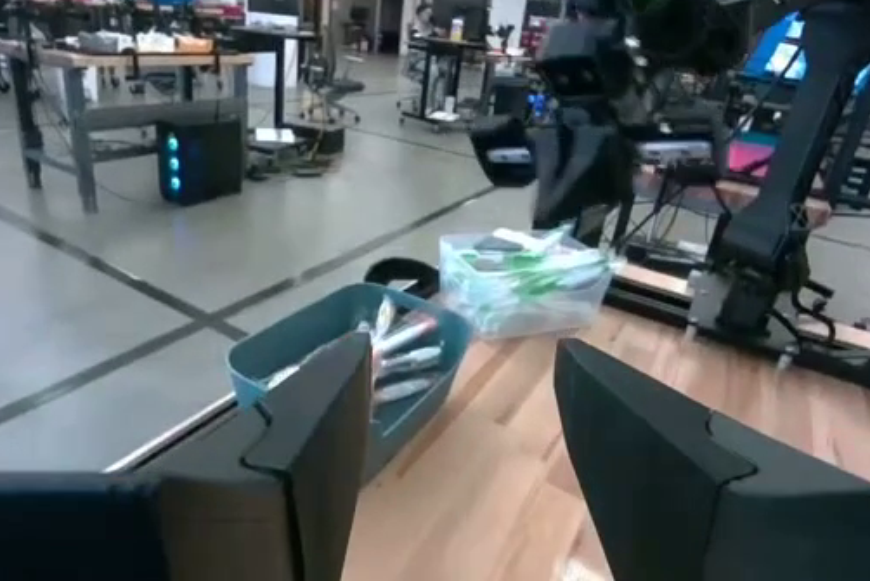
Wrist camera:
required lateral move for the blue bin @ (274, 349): left
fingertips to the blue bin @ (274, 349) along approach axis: 340 mm
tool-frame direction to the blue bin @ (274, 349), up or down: down
